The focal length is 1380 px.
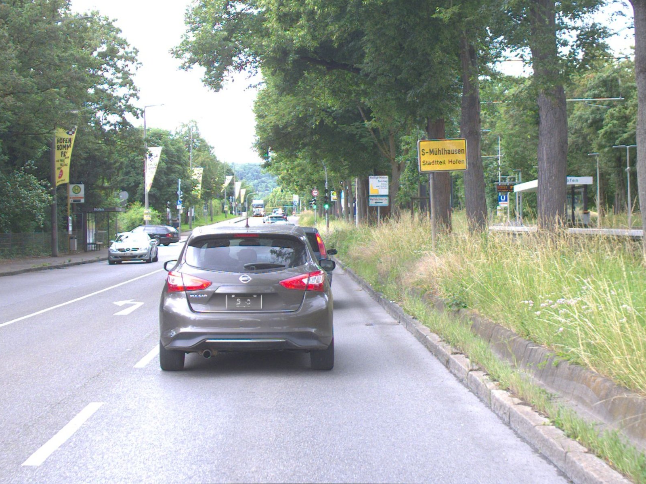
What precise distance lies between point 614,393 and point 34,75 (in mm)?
46448

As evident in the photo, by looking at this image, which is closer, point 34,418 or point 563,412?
point 563,412

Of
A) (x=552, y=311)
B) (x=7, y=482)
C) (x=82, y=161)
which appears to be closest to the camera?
(x=7, y=482)

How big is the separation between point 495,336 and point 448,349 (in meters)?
0.68

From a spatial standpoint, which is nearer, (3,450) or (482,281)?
(3,450)

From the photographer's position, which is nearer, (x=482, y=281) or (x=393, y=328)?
(x=482, y=281)

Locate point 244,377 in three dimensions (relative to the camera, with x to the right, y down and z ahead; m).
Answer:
(-0.77, 1.31, 13.46)

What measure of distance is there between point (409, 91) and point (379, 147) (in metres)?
24.1

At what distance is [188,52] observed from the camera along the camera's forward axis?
38501mm

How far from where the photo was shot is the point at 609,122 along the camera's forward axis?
78.5 metres

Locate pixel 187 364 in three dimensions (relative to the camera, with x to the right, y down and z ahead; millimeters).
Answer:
(-1326, 1192, 13551)

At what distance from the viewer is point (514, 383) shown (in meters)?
11.3

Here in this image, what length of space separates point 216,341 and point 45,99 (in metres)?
49.2

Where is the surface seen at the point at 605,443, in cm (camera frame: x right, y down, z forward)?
(167, 118, 819)

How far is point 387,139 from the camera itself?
5606 cm

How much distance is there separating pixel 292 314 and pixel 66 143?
174ft

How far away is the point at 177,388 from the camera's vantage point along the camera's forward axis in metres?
12.6

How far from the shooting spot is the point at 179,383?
13197mm

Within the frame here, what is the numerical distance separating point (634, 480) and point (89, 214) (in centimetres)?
6984

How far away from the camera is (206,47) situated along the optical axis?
36873 millimetres

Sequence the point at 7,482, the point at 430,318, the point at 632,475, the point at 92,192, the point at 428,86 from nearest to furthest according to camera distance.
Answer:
the point at 632,475 → the point at 7,482 → the point at 430,318 → the point at 428,86 → the point at 92,192

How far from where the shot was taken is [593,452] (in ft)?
27.2

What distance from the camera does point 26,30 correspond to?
52.1 m
